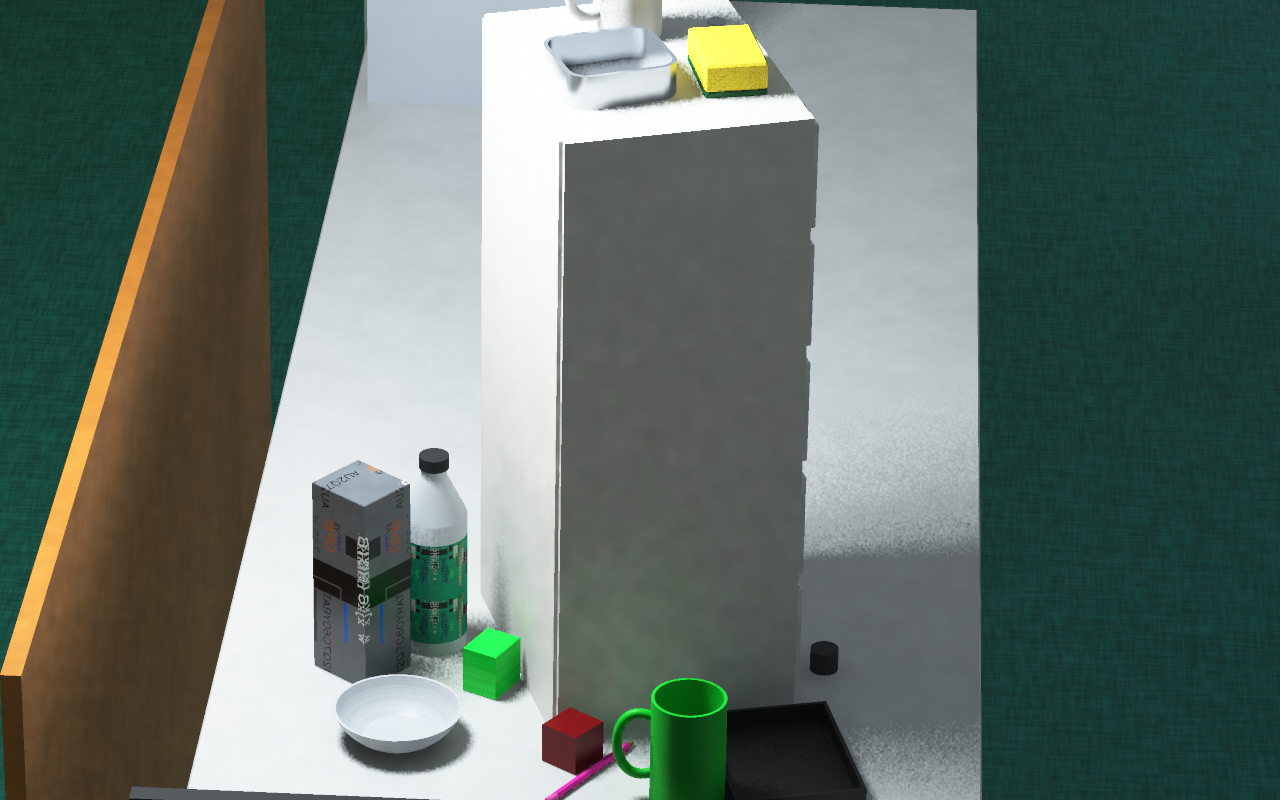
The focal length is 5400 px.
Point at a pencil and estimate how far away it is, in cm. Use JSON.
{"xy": [586, 774], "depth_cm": 520.5}
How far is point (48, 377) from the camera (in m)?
7.917
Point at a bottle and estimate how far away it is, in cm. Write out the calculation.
Location: (437, 560)
Edges: (410, 552), (466, 552)
Apparent size = 466 - 410 = 56 px
True size ≈ 5.6 cm
Depth = focal length · true size / apparent size = 5400 · 5.6 / 56 = 540.0 cm
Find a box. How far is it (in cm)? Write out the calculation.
Location: (361, 573)
Edges: (360, 461), (362, 679)
Apparent size = √((362 - 360)² + (679 - 461)²) = 218 px
True size ≈ 21.7 cm
Depth = focal length · true size / apparent size = 5400 · 21.7 / 218 = 537.5 cm
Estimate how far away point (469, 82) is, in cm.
656.1
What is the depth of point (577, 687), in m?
5.251
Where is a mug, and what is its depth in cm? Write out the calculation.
Location: (681, 741)
Edges: (612, 739), (725, 739)
Apparent size = 725 - 612 = 113 px
True size ≈ 11.0 cm
Depth = focal length · true size / apparent size = 5400 · 11.0 / 113 = 525.7 cm
